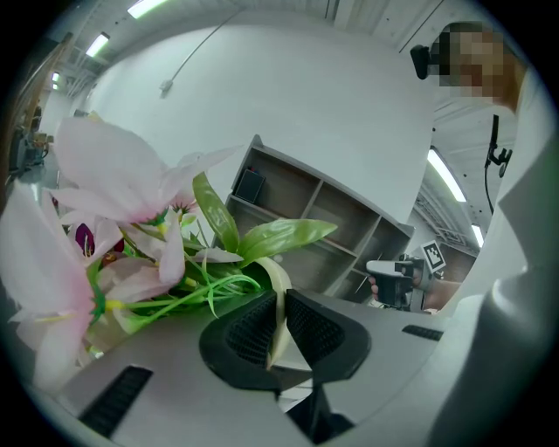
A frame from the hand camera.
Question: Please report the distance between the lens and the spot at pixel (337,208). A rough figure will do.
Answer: 64cm

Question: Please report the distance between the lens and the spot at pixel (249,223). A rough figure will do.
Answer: 67cm

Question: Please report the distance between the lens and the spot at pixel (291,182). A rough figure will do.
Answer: 62cm

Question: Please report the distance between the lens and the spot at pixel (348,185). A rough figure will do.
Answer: 64cm

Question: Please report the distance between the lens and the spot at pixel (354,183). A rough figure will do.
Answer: 63cm

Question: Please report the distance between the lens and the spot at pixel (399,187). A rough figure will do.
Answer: 62cm

